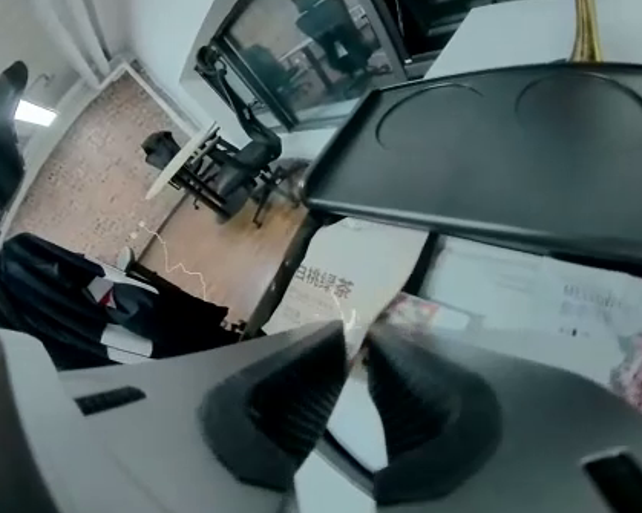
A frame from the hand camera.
What's the distance to the spot at (241,204) from the camera position in centimetres? Just the number.
Answer:
219
Find the distance between the white packet near (339,281) and the camera. Report lengths in centimetres. Just the number.
Answer:
14
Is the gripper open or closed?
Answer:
Nearly closed
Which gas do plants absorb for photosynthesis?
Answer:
Carbon dioxide
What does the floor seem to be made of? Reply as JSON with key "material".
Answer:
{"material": "wood"}
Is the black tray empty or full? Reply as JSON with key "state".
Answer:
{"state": "empty"}
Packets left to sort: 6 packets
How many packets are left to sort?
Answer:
6 packets
